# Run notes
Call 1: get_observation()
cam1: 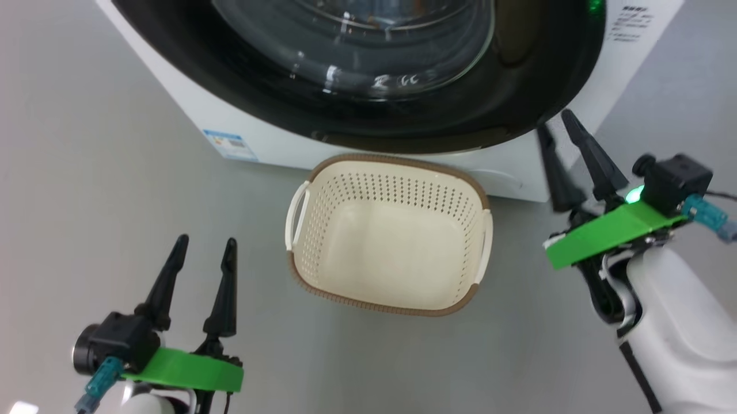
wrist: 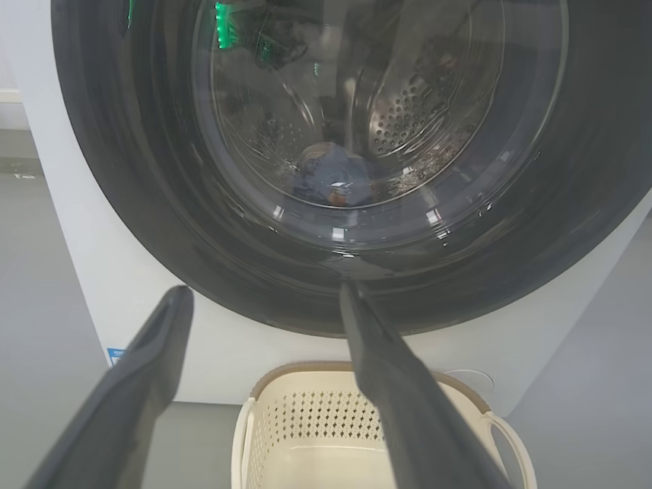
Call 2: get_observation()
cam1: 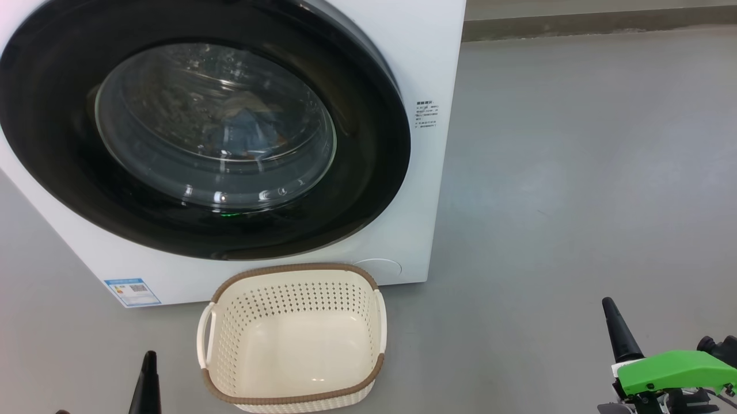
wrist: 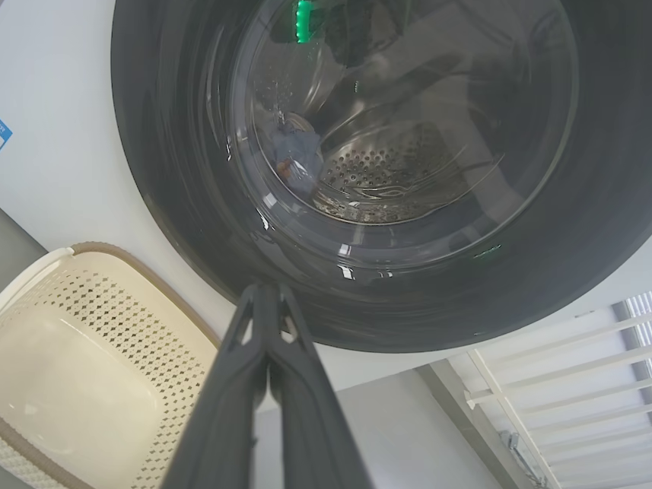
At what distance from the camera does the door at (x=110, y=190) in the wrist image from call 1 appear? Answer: 28.4 centimetres
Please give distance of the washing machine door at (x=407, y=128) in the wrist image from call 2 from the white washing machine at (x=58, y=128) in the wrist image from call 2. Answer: 35.2 centimetres
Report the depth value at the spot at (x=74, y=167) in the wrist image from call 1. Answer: 29.4 centimetres
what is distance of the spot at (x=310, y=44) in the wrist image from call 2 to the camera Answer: 31.9 centimetres
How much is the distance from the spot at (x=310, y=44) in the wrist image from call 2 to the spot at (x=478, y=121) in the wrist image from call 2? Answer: 16.8 centimetres
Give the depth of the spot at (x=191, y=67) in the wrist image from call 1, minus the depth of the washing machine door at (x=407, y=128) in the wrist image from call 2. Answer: -9.1 centimetres
